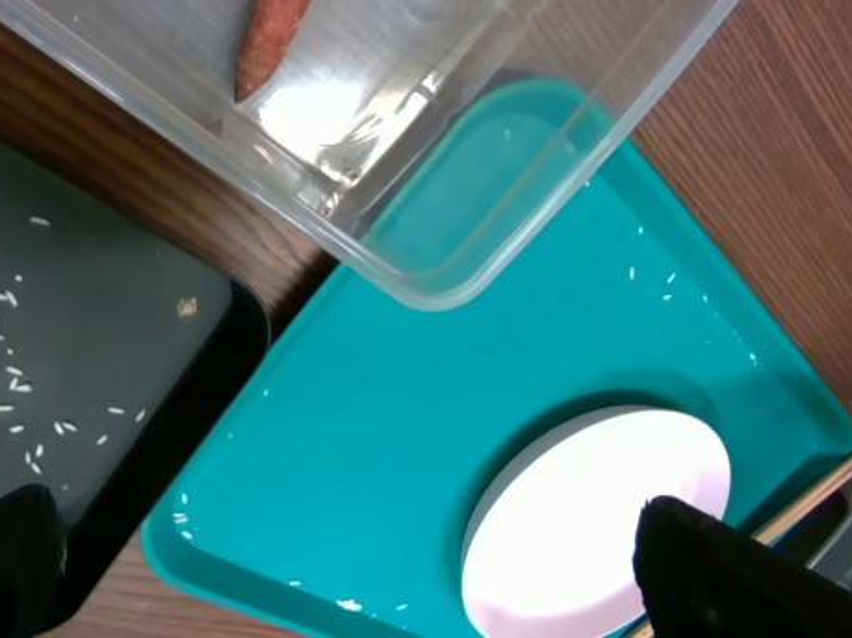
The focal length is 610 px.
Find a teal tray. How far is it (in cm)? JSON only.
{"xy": [309, 516], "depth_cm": 32.2}
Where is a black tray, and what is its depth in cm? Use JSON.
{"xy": [112, 351], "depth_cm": 25.5}
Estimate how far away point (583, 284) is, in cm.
31.3
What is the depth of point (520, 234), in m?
0.168
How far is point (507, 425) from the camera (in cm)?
33.7
